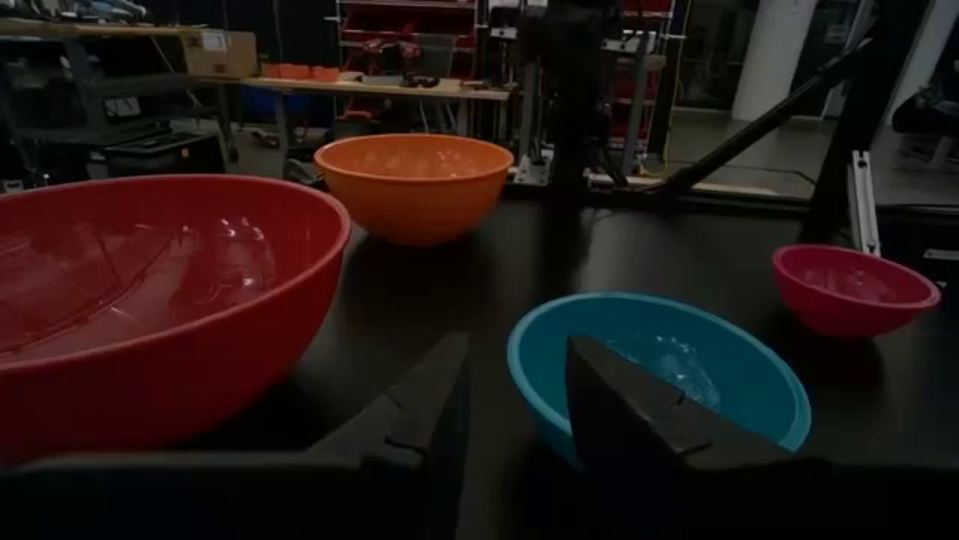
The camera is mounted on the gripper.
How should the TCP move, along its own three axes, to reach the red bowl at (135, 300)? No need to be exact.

left by 10 in / down by 3 in / forward by 9 in

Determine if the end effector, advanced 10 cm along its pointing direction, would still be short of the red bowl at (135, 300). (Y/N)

Y

